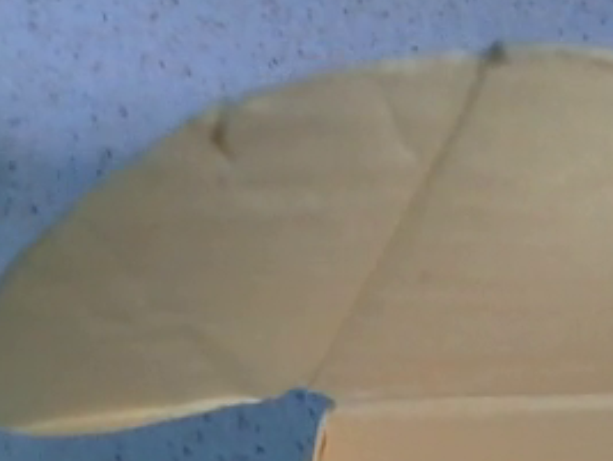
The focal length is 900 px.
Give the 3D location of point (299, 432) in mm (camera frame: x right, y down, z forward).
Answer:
(-2, 53, 231)

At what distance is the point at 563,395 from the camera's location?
98 mm

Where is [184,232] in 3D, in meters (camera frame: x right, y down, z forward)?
(-0.009, 0.000, 0.065)

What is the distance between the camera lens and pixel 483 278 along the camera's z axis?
0.251 ft

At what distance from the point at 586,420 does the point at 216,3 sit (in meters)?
0.271

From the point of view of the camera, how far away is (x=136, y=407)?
75 mm

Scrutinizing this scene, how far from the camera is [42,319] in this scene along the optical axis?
67 millimetres

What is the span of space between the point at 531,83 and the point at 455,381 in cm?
3.7

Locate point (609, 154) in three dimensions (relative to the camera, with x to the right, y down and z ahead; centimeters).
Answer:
(2.2, -0.5, 6.7)

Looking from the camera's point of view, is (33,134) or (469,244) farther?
(33,134)

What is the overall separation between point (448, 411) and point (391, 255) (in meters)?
0.029

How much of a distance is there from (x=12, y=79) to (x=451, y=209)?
0.797 feet

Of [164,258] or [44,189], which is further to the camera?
[44,189]

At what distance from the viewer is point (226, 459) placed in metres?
0.219

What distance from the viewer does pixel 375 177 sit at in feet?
0.215

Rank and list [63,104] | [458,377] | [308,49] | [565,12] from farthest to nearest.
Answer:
[565,12], [308,49], [63,104], [458,377]

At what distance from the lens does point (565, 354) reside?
90 millimetres

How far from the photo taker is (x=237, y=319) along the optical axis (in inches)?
2.84

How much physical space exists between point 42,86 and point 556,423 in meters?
0.227

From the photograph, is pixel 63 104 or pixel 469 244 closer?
pixel 469 244

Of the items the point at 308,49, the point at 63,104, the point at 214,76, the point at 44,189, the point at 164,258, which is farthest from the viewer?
the point at 308,49

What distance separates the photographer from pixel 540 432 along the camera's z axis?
0.101m

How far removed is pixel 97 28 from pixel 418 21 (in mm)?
134
